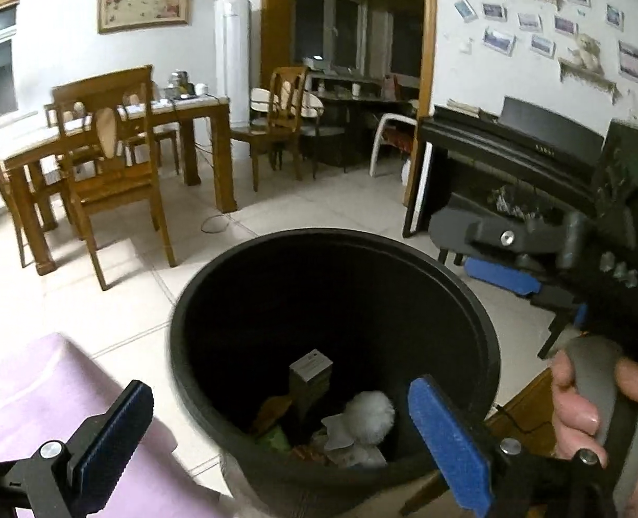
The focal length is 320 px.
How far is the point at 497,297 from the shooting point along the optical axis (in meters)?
1.650

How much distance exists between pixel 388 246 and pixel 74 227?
2452 millimetres

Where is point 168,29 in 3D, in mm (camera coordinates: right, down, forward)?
(-1509, -2569, 2571)

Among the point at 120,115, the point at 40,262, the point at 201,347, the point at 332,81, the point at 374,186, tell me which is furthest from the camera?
the point at 332,81

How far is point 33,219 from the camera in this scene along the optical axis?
4.237 ft

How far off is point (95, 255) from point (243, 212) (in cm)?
108.1

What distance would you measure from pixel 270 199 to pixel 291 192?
230mm

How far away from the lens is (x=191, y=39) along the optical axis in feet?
9.182

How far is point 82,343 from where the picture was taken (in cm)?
105.8

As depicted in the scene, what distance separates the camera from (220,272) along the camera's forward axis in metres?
0.303

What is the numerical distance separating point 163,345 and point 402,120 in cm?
258.8

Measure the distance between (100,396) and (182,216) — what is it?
2095 millimetres

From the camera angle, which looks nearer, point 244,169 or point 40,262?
point 40,262

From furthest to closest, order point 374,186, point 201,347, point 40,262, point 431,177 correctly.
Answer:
point 374,186
point 431,177
point 40,262
point 201,347

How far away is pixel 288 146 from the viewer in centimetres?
317.6

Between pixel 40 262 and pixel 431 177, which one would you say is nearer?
pixel 40 262

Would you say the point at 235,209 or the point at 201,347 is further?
the point at 235,209

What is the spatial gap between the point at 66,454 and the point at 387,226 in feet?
7.250

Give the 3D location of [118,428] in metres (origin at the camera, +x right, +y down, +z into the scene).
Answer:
(-0.058, 0.049, 0.072)

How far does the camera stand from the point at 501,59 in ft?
4.988

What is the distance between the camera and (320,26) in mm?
3714

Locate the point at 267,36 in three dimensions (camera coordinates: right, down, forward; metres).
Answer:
(-0.508, -2.650, 3.119)

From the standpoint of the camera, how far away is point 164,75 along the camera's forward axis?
9.221 feet
